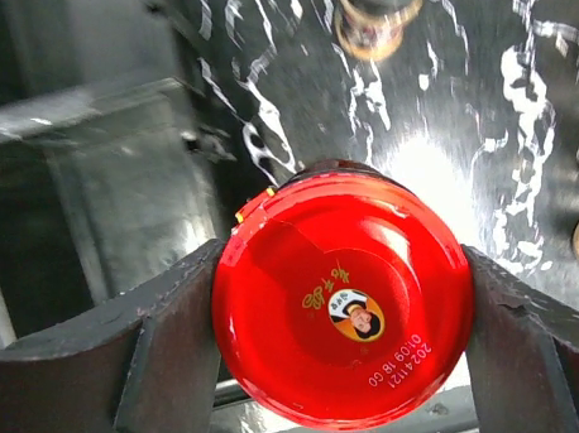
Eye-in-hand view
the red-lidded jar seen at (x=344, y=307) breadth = 63 mm
